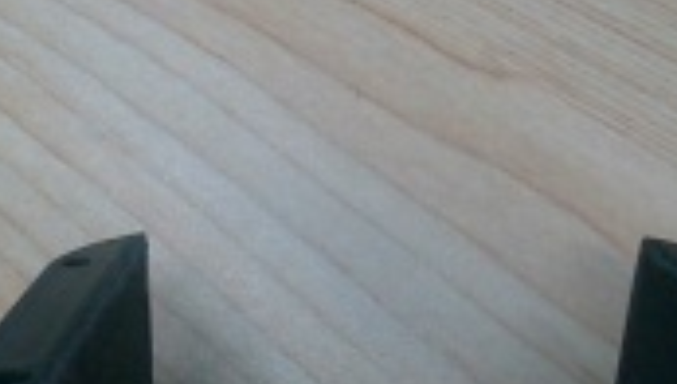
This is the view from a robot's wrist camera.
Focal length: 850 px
### Is point <252, 29> at a shallower depth than point <315, 338>? (Y/N)
N

### How far away does point <295, 244> sit from the point where this was shot? Report lengths in cm.
12 cm from the camera.

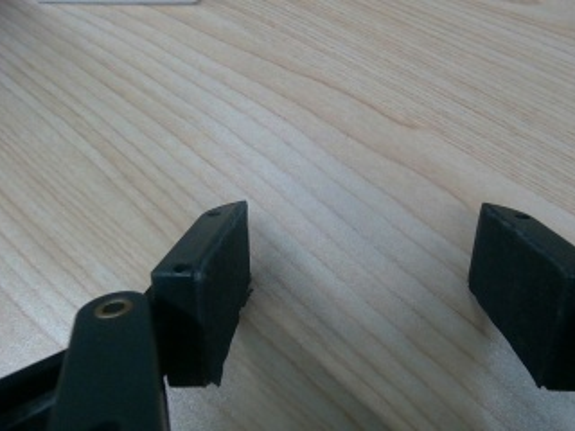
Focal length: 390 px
### Is point <453, 318> at a shallower depth than point <543, 297>? (Y/N)
N

### How far away does point <415, 268> sit from the point where this was shot? Report lengths in cm.
10 cm from the camera.

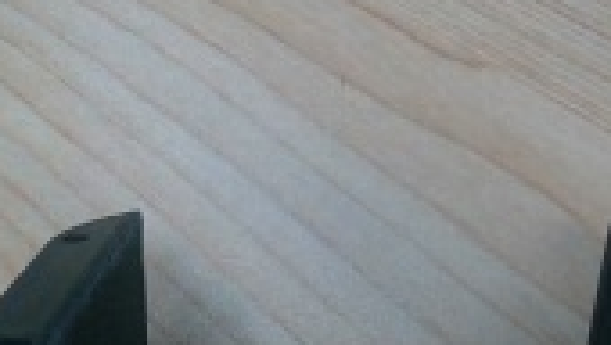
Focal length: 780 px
### How far away does point <379, 181> sit from the point where this was shot? Report lengths in cm.
12 cm from the camera.

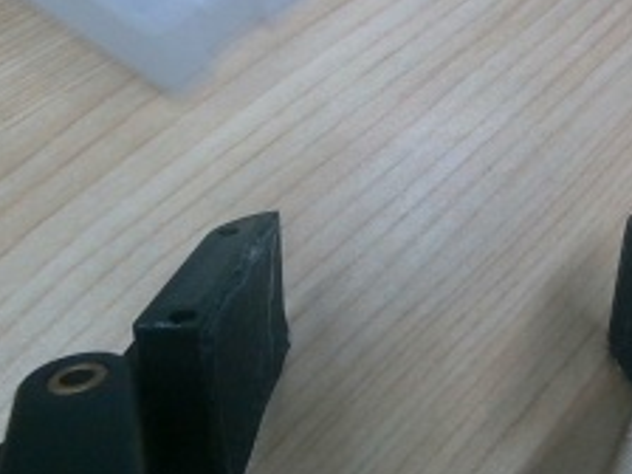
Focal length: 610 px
### How far away does point <435, 379> sit from the point where this was shot? Report lengths in cm.
10 cm from the camera.

